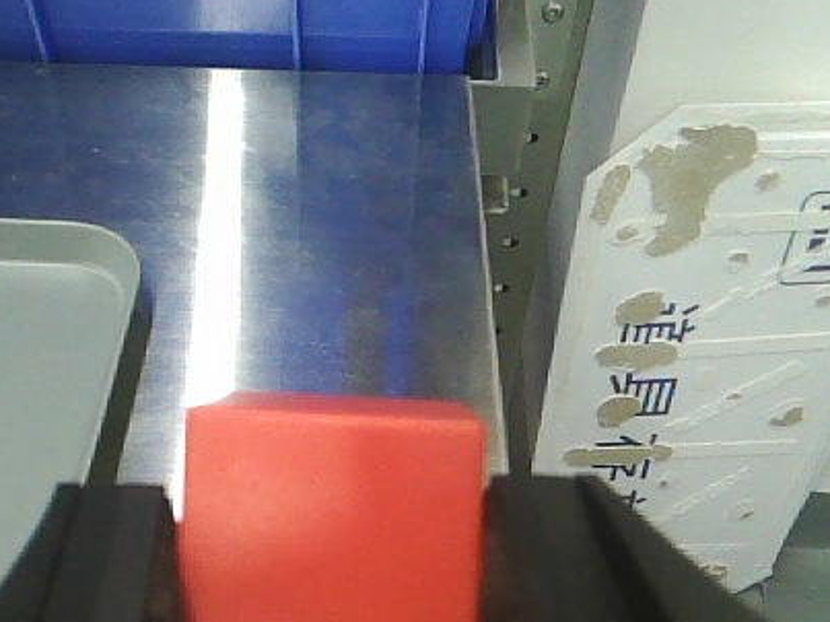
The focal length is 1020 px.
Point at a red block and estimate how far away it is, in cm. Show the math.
Position in the image: (332, 507)
Edges: (179, 555), (479, 568)
Size in the image = √((479 − 179)² + (568 − 555)²) = 300 px
Actual size ≈ 3.2 cm
Depth = focal length × actual size ÷ size in the image = 1020 × 3.2 ÷ 300 = 10.9 cm
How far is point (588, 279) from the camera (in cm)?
88.7
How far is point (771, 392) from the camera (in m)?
0.991
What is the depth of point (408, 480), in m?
0.108
